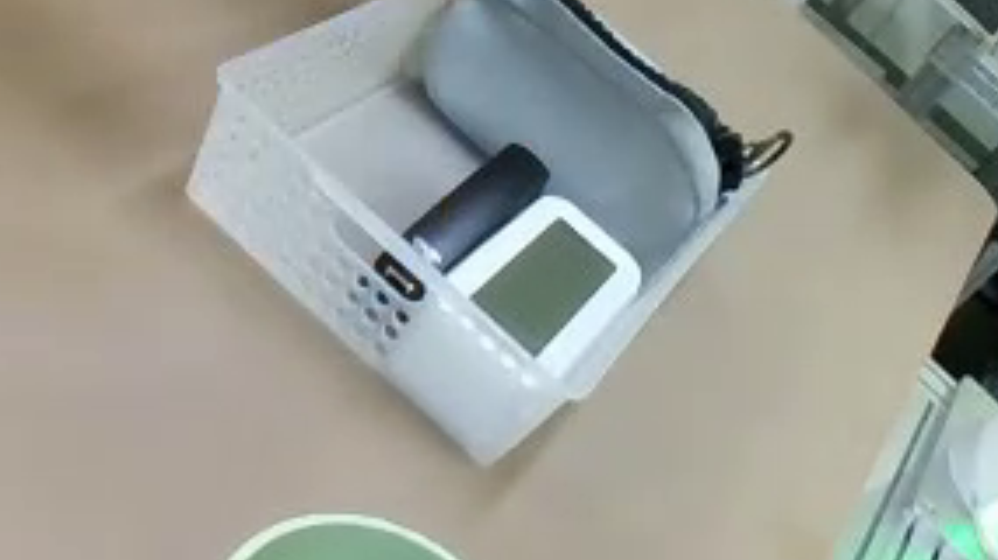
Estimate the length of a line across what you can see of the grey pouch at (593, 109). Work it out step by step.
Physical size ≈ 18.9 cm
Opposite edges: (452, 3), (720, 205)
Size in the image = sqrt((720 - 452)^2 + (205 - 3)^2) = 336 px
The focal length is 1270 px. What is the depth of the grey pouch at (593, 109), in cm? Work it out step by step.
Distance = focal length * physical size / size in the image = 1270 * 18.9 / 336 = 71.4 cm
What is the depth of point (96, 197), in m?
0.557
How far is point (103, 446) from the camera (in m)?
0.477
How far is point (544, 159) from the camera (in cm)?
70.9
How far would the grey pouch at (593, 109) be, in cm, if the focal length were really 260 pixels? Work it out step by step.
Distance = focal length * physical size / size in the image = 260 * 18.9 / 336 = 14.6 cm
